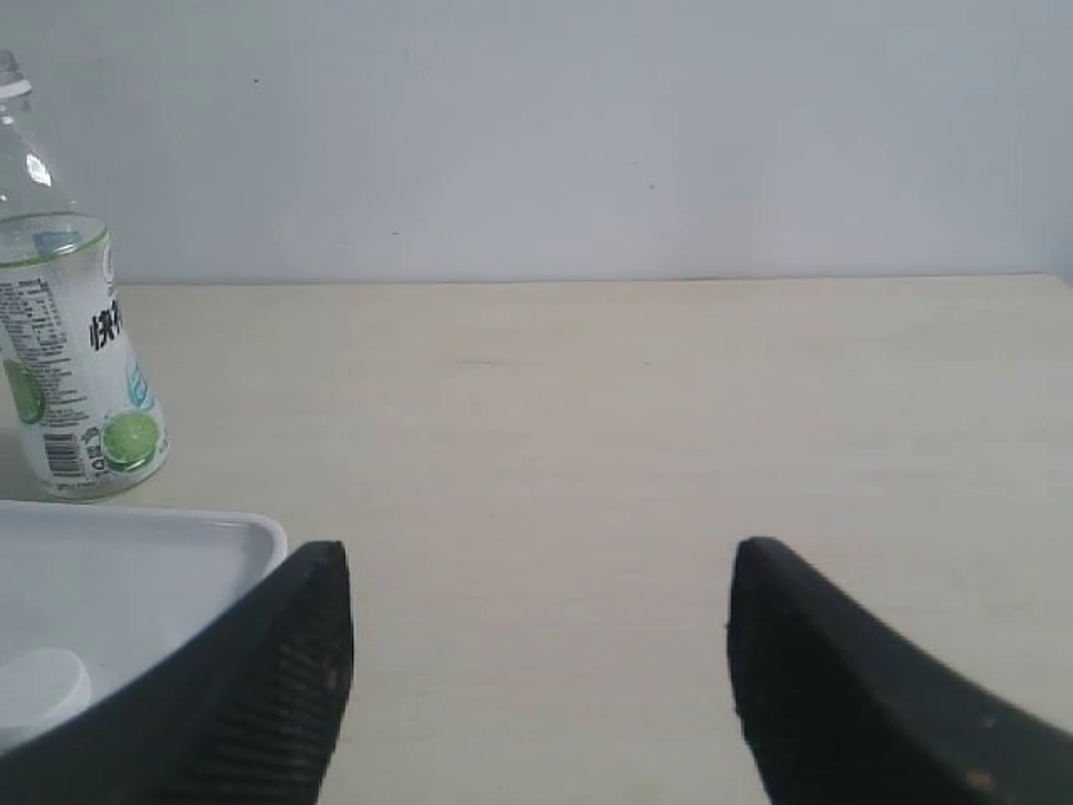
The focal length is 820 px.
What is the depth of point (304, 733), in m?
0.098
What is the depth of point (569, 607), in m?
0.375
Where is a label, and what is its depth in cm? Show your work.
Position in the image: (94, 436)
Edges: (32, 232), (111, 490)
Size in the image = √((111 - 32)² + (490 - 232)²) = 270 px
Actual size ≈ 14.3 cm
Depth = focal length · actual size / size in the image = 820 · 14.3 / 270 = 43.4 cm
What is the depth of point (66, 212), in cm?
38.9
